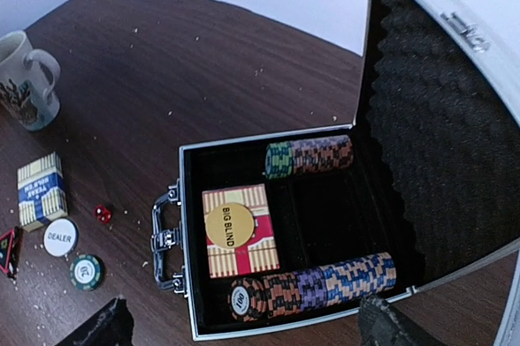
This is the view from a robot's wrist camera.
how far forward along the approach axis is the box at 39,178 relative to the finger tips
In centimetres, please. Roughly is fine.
approx. 22 cm
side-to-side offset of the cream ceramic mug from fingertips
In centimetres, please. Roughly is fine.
left by 31 cm
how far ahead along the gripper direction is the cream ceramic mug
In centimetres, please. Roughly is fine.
approx. 26 cm
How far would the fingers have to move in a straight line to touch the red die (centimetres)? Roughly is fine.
approx. 27 cm
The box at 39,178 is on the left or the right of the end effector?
left
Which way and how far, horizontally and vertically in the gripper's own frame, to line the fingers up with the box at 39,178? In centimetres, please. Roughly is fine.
left by 26 cm, down by 7 cm
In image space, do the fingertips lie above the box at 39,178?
no
